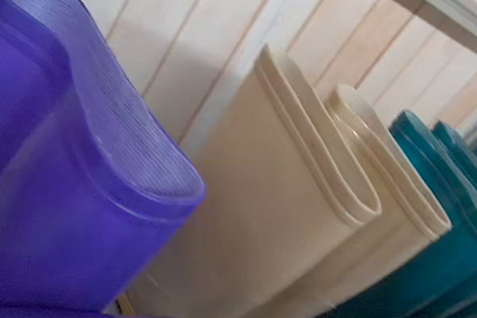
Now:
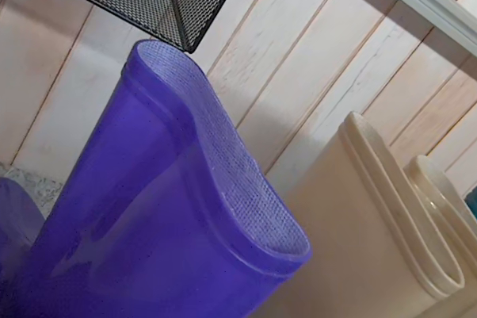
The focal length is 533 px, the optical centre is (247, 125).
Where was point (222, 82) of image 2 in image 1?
[136, 21]
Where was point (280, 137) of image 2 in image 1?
[204, 77]
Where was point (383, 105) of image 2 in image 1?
[309, 36]
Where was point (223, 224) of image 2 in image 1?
[101, 172]
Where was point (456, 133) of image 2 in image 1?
[384, 61]
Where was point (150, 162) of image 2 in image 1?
[28, 110]
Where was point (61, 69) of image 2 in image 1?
out of view
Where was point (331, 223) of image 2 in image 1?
[250, 161]
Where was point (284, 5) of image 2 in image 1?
out of view
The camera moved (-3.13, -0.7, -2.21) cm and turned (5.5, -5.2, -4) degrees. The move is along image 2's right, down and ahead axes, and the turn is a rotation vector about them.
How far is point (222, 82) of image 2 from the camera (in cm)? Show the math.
Match in image 1: (136, 21)
Lens distortion: small, but non-square pixels can throw off triangulation
Depth ≈ 59.6 cm
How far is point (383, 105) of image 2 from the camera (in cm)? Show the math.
Match in image 1: (309, 36)
Lens distortion: small, but non-square pixels can throw off triangulation
Depth ≈ 66.3 cm
